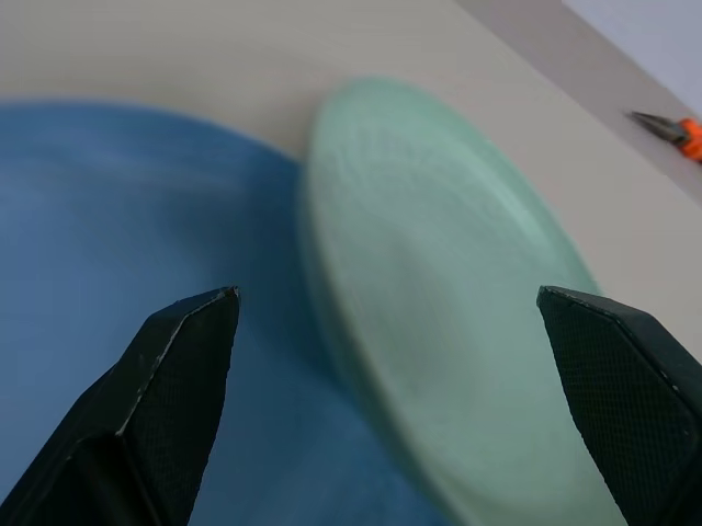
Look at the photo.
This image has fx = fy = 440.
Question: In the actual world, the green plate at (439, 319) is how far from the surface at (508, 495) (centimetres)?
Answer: 6.5

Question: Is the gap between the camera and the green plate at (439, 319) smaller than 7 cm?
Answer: no

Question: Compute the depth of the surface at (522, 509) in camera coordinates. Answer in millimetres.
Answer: 147

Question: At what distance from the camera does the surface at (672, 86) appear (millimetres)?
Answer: 502

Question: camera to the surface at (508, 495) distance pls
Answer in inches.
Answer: 5.8

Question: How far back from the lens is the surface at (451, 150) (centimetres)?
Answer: 22.5

